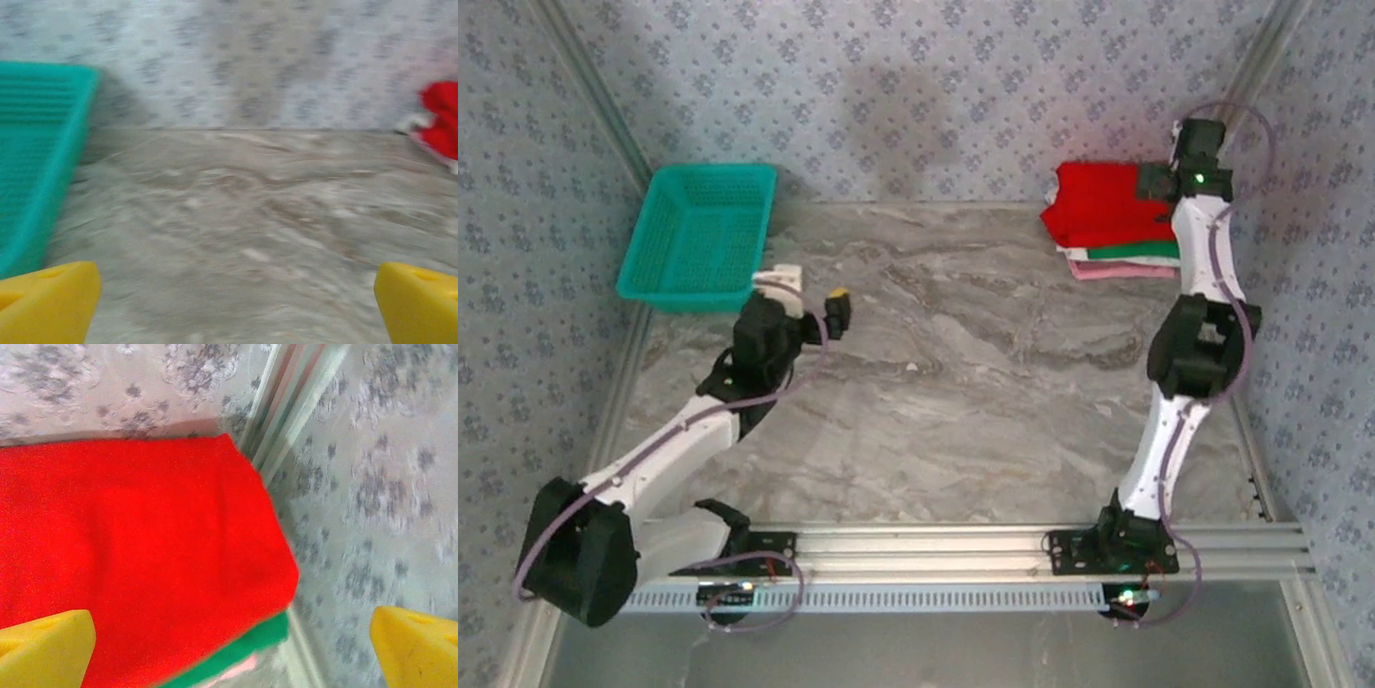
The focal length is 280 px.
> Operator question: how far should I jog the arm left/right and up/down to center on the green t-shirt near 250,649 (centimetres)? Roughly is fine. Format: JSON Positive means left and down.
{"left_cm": -2, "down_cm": 14}
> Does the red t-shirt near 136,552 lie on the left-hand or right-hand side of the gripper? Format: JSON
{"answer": "left"}
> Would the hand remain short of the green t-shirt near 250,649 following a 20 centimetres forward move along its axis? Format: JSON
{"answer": false}
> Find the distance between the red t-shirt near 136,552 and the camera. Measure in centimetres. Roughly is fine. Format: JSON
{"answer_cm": 22}
